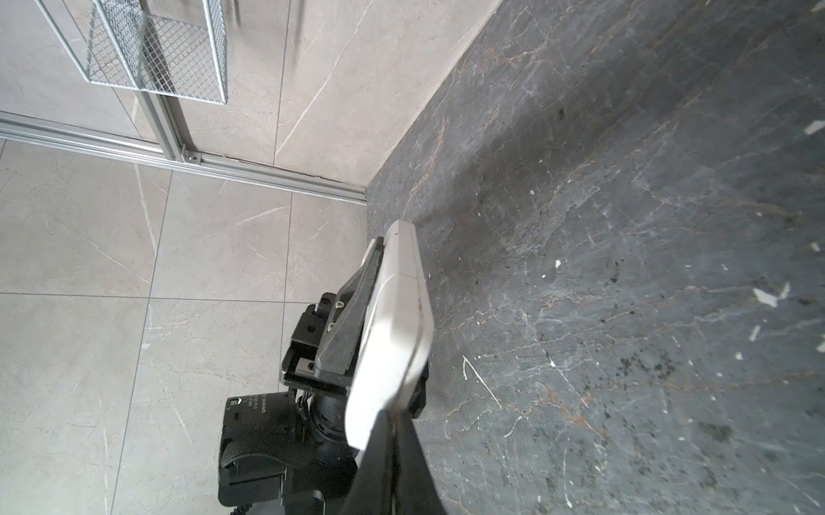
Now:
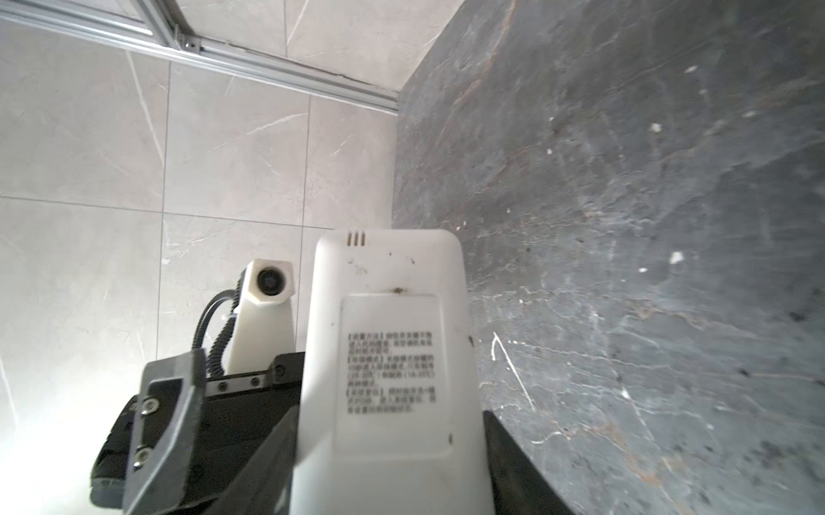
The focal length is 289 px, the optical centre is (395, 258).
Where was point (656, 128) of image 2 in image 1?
[532, 192]
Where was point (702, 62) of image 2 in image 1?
[544, 157]
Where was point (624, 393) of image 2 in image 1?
[552, 363]
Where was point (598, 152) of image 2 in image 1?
[506, 210]
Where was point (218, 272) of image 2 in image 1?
[198, 353]
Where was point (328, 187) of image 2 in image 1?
[307, 266]
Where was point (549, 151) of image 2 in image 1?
[479, 214]
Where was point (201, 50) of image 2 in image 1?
[201, 162]
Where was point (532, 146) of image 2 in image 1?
[467, 212]
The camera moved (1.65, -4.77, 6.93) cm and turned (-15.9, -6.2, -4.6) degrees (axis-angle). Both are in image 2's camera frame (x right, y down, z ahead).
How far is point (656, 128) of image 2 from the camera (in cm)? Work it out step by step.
Match in image 1: (532, 192)
Lens distortion: small
Without the rotation = (532, 192) rotated by (15.9, 6.2, 4.6) degrees = (600, 107)
Parallax in x = 600 - 656 = -56 px
Pixels from centre = 600 - 395 = 205 px
Depth = (focal length * move right - pixels from centre * move ahead) / parallax = (289 * 1.65 - 205 * 6.93) / (-56) = (476.85 - 1420.65) / (-56) = -943.8 / (-56) = 16.9 cm
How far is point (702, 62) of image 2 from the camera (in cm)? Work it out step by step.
Match in image 1: (544, 157)
Lens distortion: small, but non-square pixels can throw off triangulation
Estimated depth ~ 14.5 cm
